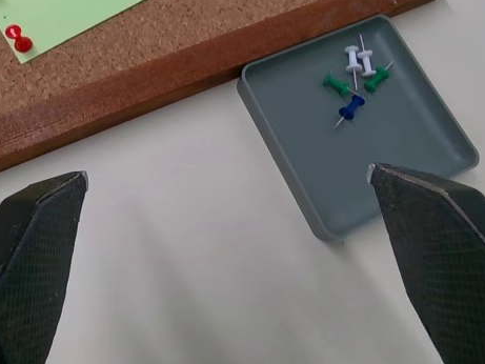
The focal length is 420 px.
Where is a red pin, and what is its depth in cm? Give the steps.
Pixel: (23, 43)
Edge pixels: (7, 26), (27, 49)
Size in the image = √((27 - 7)² + (49 - 26)²) = 30 px
True size ≈ 1.3 cm
Distance from the camera = focal length × true size / size in the image = 420 × 1.3 / 30 = 18.2 cm
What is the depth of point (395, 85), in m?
0.210
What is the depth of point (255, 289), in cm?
16.9
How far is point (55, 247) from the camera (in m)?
0.079
